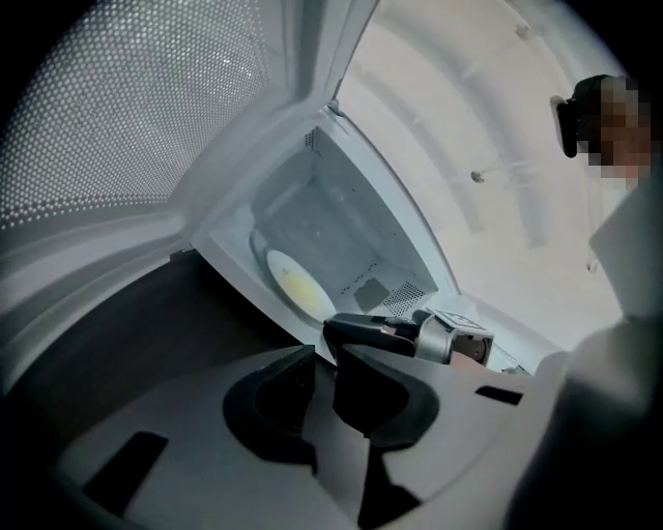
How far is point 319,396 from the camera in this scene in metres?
0.181

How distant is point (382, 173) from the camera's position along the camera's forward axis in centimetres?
16.3

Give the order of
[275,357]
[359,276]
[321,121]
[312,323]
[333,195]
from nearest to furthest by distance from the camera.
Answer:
[275,357] < [321,121] < [312,323] < [333,195] < [359,276]

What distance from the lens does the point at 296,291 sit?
0.756ft

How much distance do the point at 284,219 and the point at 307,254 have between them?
0.359ft

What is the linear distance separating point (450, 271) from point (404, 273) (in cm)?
10.5

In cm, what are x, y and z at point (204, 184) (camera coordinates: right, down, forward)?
(-11.5, -7.6, 11.1)

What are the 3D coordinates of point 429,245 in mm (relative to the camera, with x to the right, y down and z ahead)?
(137, -30, 195)

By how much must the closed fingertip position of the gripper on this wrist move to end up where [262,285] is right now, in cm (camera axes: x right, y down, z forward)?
(-9.6, -3.1, 8.4)

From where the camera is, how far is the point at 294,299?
0.211 m

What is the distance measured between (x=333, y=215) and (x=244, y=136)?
318mm

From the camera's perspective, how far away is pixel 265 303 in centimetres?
19.9

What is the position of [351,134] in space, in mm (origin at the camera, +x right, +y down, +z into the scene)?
(24, -153, 146)

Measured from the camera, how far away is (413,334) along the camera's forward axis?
5.49 inches

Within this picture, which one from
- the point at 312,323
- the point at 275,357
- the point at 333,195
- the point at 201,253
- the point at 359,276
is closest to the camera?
the point at 275,357

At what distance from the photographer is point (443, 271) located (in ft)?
0.687

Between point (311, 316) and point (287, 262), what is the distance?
10.8 centimetres

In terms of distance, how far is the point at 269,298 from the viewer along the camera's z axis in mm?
198

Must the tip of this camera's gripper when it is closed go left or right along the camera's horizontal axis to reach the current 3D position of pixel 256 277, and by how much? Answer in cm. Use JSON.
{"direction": "left", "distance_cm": 10.4}

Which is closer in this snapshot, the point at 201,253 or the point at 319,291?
the point at 201,253

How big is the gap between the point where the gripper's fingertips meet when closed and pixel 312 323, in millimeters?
120

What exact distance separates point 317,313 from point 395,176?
0.217 m

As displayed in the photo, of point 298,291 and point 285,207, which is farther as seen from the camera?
point 285,207

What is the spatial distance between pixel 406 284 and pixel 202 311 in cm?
31.9

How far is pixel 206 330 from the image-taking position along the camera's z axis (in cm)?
12.5

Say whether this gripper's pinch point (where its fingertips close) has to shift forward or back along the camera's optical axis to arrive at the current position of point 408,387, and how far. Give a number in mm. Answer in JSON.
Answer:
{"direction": "back", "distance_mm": 58}

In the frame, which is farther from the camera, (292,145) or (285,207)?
(285,207)
